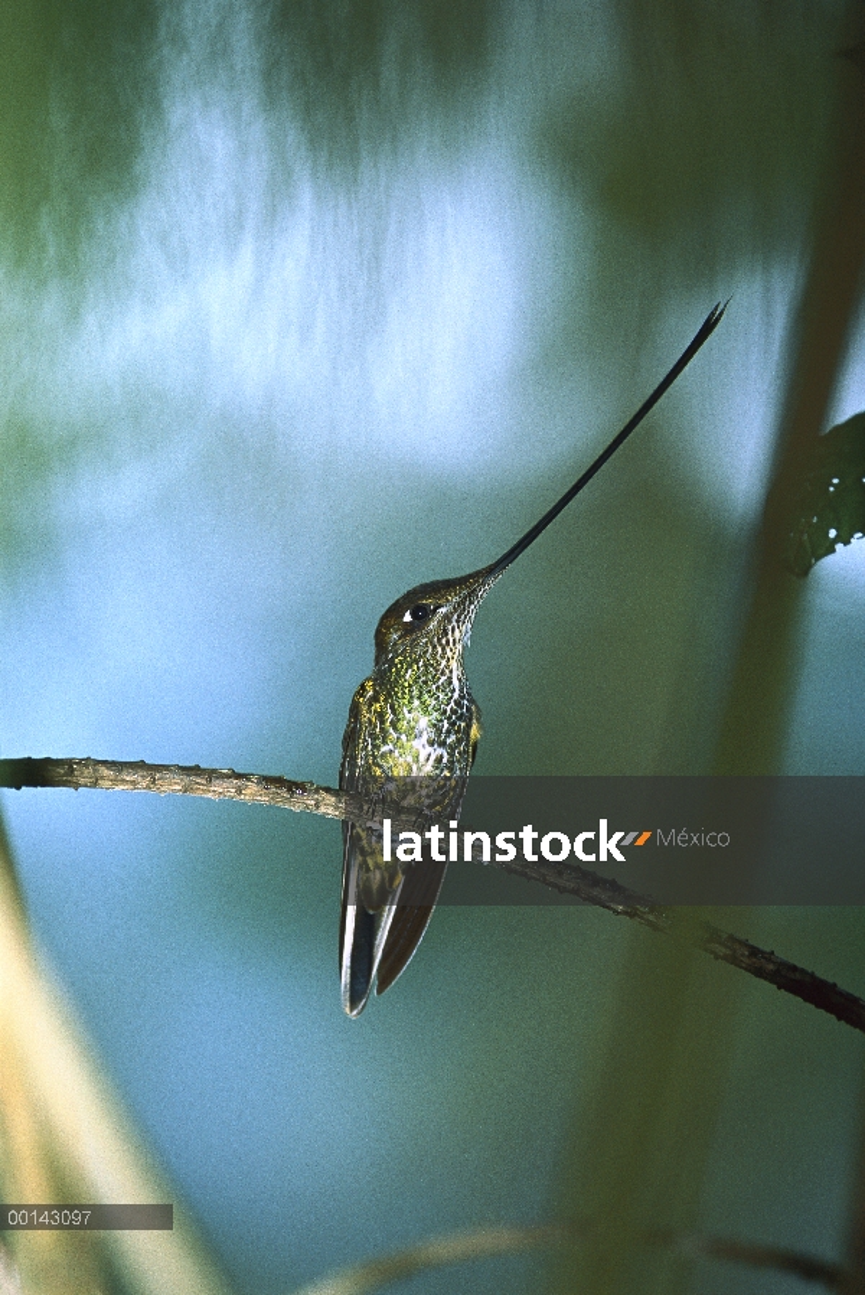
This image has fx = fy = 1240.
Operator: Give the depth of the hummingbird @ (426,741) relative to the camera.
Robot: Looks like 30.7 centimeters.
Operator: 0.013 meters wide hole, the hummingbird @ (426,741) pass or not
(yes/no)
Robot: No.
